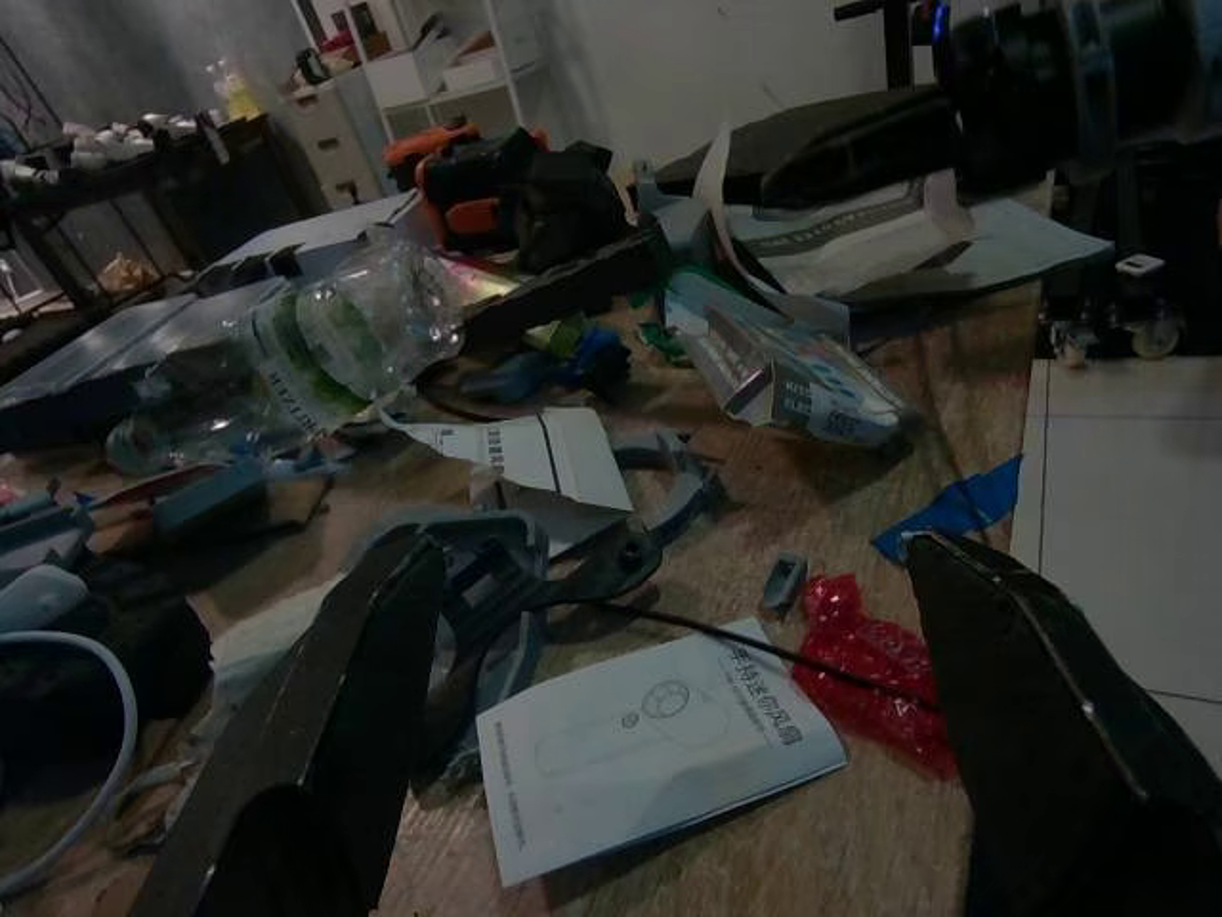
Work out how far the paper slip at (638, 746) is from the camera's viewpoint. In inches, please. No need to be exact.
8 inches.

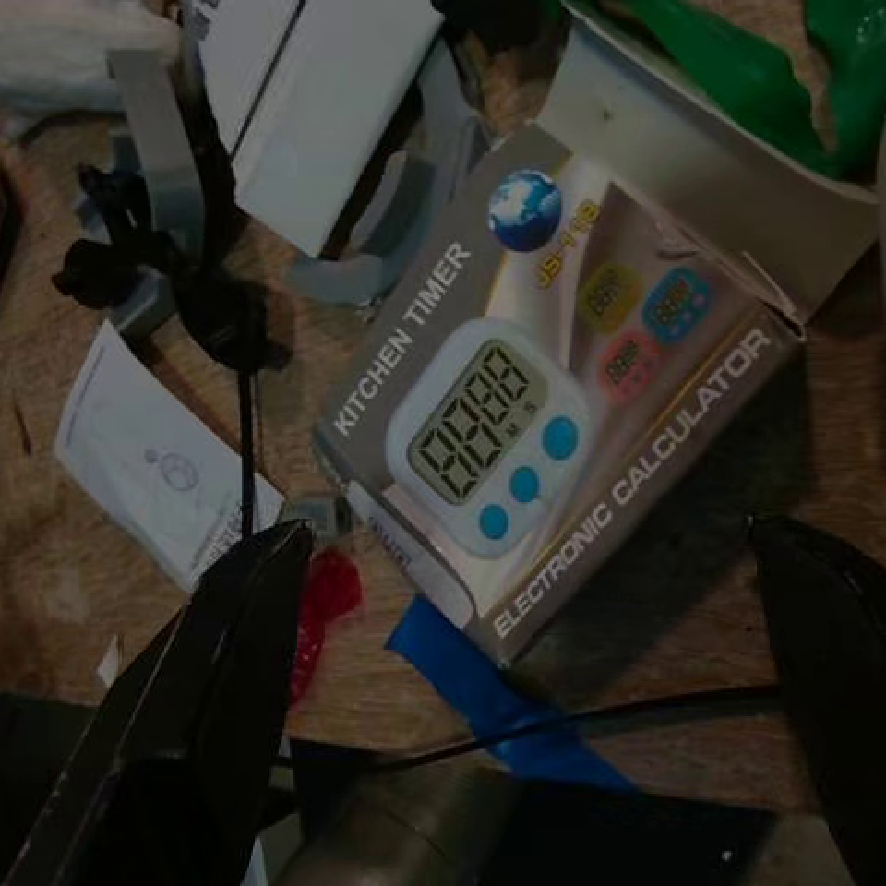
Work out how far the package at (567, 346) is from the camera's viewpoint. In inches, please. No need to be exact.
5 inches.

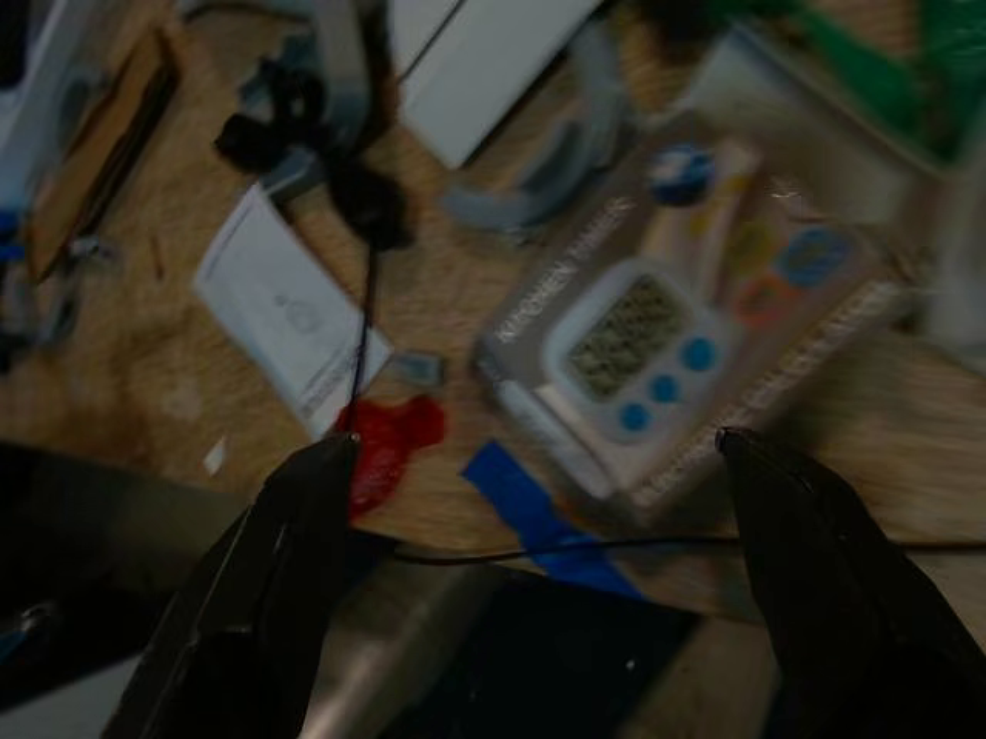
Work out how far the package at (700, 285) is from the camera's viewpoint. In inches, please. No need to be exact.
5 inches.

